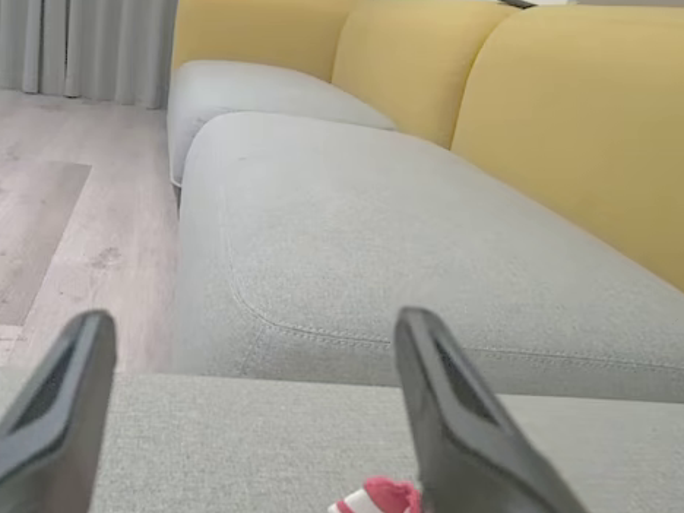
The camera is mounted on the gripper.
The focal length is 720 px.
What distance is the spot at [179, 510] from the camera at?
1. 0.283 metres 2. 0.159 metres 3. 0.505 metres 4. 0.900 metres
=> 1. 0.283 metres
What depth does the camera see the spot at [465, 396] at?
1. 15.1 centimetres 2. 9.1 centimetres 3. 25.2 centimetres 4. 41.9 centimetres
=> 2. 9.1 centimetres
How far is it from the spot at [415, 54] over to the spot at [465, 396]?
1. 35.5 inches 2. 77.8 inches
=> 2. 77.8 inches
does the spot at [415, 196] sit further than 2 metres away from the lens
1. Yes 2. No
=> 2. No
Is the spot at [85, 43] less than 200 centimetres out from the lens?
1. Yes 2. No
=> 2. No
